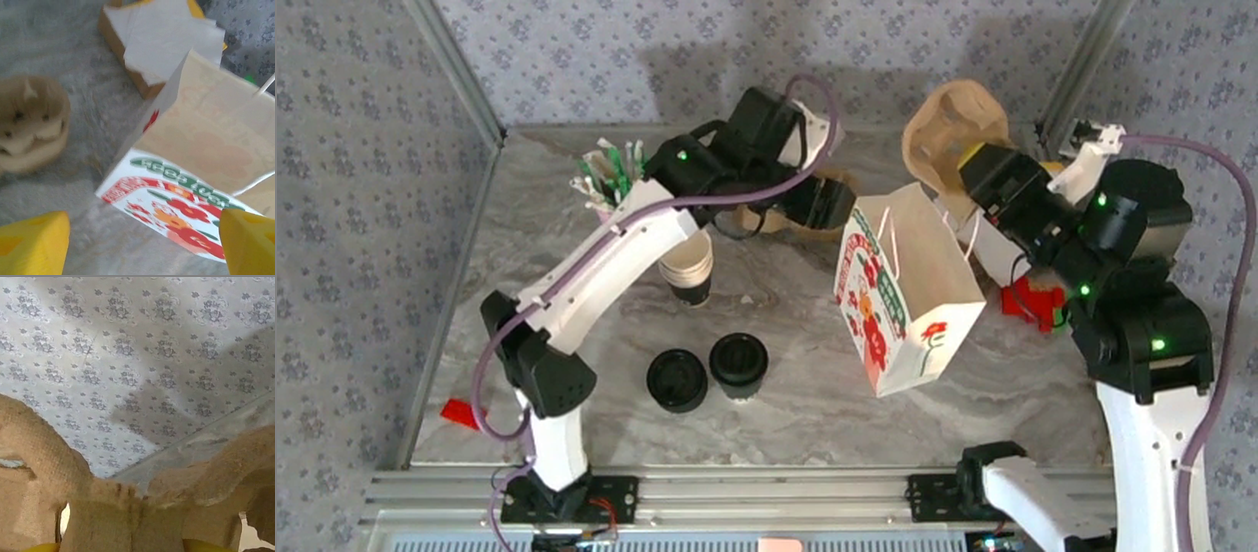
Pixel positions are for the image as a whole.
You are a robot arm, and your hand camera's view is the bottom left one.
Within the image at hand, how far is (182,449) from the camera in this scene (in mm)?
843

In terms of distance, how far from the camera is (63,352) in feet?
2.301

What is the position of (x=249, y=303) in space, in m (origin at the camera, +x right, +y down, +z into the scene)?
(0.197, -0.196, 0.598)

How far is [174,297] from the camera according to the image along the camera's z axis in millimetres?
599

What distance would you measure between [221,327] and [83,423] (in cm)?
43.0

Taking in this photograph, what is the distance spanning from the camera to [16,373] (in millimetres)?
756

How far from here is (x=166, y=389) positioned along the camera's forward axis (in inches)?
29.96

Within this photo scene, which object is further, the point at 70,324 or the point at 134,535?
the point at 70,324

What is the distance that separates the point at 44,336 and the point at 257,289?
0.416 m

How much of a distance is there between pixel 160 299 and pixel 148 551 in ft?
1.914

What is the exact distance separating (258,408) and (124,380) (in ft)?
0.989

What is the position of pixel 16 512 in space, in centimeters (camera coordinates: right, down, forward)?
(-4.3, 3.5, 11.2)

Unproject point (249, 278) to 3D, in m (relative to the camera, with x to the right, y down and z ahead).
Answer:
(0.187, -0.228, 0.565)

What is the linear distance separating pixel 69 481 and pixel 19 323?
2.162 feet

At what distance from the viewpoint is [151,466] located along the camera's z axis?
90.8 centimetres

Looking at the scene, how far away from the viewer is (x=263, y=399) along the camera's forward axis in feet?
2.370

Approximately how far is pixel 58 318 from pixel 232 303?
32.8 centimetres

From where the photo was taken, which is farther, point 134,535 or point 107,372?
point 107,372

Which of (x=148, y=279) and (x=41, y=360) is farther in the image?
(x=41, y=360)

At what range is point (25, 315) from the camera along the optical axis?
2.104 ft

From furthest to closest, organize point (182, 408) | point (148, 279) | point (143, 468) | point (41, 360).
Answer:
point (143, 468), point (182, 408), point (41, 360), point (148, 279)

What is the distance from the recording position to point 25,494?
10.8cm

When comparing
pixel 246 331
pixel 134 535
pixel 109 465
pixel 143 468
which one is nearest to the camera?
pixel 134 535
